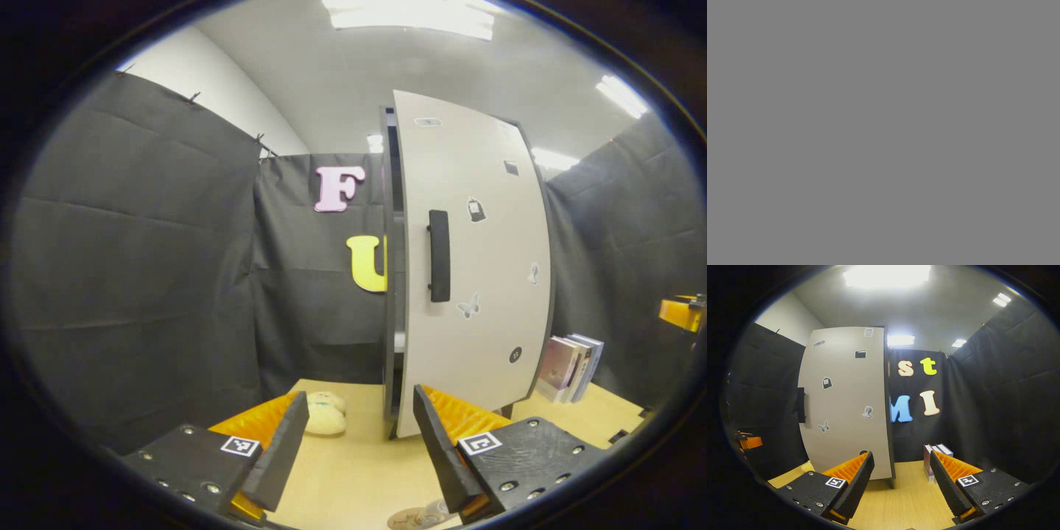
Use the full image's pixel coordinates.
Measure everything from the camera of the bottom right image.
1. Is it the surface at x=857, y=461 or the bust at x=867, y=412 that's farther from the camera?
bust at x=867, y=412
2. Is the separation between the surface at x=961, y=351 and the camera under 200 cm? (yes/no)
Yes.
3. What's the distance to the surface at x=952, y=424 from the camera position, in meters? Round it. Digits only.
0.94
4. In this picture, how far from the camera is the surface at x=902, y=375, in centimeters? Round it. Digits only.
120
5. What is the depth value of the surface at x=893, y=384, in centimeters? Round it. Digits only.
116
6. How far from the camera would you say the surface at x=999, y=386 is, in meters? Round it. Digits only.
0.48
